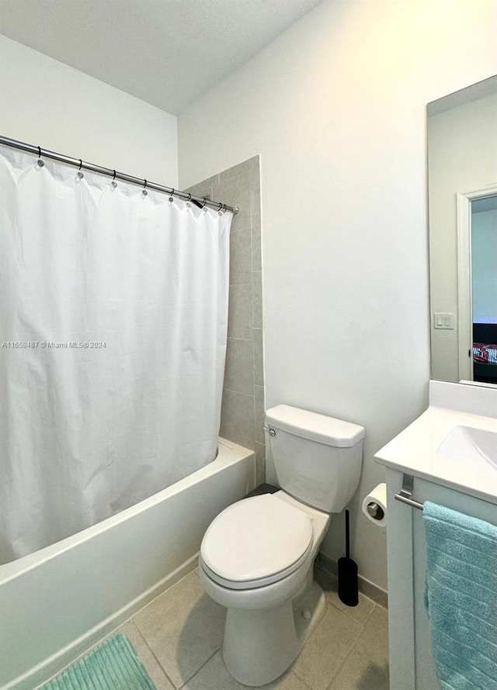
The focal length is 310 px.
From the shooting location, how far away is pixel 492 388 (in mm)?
1016

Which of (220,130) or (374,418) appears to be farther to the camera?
(220,130)

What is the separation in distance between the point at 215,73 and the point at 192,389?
171 cm

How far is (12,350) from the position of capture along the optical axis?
44.6 inches

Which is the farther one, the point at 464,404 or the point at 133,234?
the point at 133,234

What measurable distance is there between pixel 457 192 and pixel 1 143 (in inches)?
60.3

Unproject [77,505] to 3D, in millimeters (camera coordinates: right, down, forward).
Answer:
(-722, 676, 1314)

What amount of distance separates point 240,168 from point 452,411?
152 cm

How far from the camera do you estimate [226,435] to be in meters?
1.89

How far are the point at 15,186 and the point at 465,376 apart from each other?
1703 mm

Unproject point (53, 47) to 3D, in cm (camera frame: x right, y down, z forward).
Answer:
(-93, -142, 149)

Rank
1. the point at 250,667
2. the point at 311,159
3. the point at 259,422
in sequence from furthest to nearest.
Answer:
the point at 259,422
the point at 311,159
the point at 250,667

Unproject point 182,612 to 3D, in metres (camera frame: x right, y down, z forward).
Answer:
(-0.28, 1.11, 1.29)

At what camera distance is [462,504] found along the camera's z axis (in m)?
0.65

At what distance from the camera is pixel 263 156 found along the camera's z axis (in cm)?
157

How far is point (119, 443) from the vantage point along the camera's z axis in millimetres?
1428

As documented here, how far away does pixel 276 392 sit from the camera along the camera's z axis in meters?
1.61

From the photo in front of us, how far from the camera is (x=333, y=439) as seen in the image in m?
1.21

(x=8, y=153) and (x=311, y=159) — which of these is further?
(x=311, y=159)

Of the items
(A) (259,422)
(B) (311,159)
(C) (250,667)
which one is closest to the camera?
(C) (250,667)

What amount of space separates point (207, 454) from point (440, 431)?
1.17m

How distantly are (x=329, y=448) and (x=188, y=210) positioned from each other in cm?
129

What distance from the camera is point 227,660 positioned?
1091 millimetres
